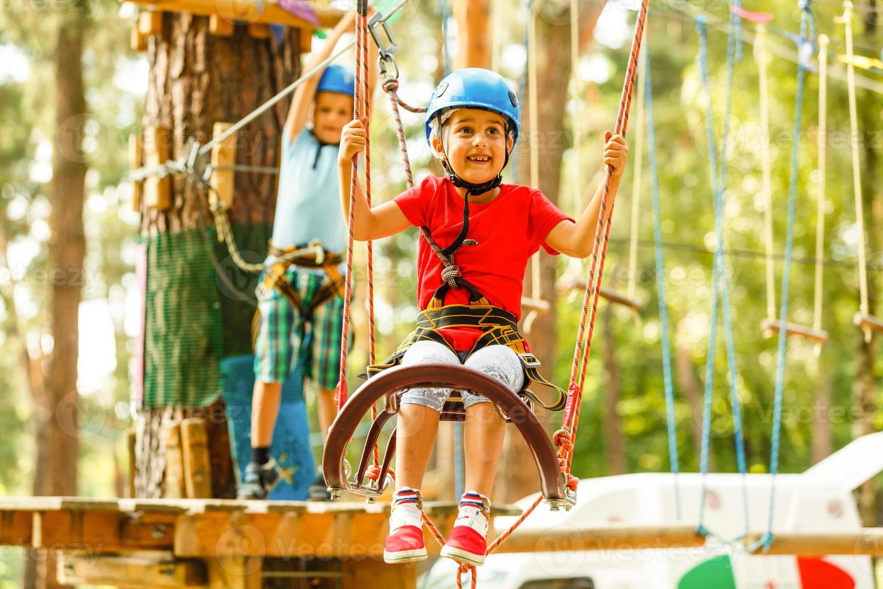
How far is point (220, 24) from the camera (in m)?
11.11
